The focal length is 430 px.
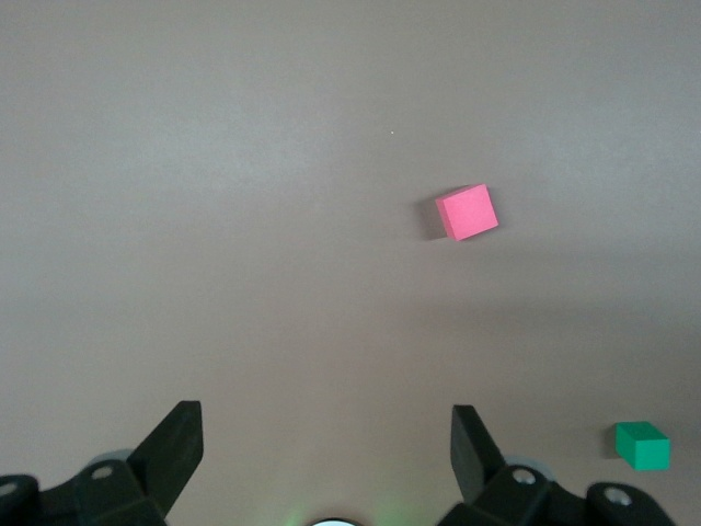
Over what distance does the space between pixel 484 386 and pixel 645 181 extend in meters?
0.382

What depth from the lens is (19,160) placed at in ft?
2.056

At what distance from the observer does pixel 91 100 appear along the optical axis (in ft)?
1.996

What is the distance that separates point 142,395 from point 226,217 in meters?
0.326

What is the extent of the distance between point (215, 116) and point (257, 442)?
51.4cm

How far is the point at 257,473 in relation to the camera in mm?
706

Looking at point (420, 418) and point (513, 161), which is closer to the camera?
point (513, 161)

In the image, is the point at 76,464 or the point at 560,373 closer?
the point at 560,373

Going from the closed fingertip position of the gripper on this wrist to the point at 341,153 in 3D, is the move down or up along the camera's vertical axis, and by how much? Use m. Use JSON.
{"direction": "up", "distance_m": 0.226}

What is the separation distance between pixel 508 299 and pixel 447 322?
3.87 inches

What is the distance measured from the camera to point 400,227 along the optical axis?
628 mm

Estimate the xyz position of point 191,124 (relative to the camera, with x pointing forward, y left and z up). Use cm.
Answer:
(61.0, 23.5, 20.7)

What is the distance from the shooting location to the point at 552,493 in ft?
0.332

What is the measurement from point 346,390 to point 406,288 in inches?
7.50

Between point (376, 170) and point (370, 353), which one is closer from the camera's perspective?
point (376, 170)

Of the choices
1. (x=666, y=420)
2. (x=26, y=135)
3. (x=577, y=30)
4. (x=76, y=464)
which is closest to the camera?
(x=577, y=30)

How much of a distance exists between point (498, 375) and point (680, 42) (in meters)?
0.528

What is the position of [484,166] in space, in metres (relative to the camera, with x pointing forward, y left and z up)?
(0.608, -0.188, 0.146)

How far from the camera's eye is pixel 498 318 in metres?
0.647

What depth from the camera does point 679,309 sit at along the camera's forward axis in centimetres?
63.6

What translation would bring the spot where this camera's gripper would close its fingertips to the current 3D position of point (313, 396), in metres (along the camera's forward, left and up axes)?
(0.514, 0.054, -0.143)

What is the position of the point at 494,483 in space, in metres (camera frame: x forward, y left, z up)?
(0.104, -0.035, -0.053)

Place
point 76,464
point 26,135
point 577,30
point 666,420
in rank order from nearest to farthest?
1. point 577,30
2. point 26,135
3. point 666,420
4. point 76,464

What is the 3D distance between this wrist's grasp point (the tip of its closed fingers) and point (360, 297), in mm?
485

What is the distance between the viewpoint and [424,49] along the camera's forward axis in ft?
1.912

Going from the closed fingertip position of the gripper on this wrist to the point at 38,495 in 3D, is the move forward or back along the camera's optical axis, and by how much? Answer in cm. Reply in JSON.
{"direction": "back", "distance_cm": 6.3}

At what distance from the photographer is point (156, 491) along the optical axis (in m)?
0.121
